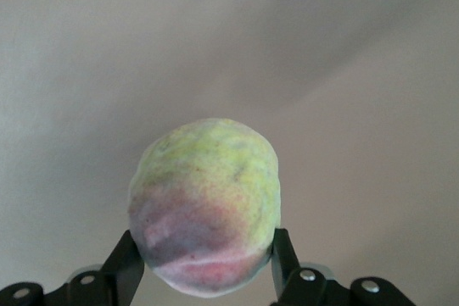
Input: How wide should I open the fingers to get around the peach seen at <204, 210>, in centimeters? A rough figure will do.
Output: Width-wise, the peach seen at <204, 210> comes in at 6 cm.
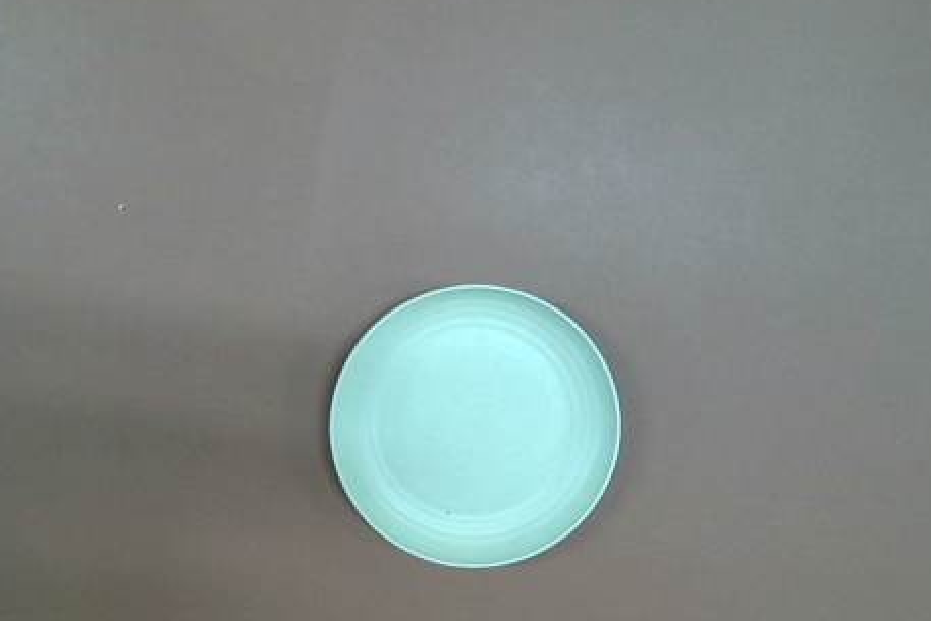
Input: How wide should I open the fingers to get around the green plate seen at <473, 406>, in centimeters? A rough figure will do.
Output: Width-wise, the green plate seen at <473, 406> comes in at 22 cm.
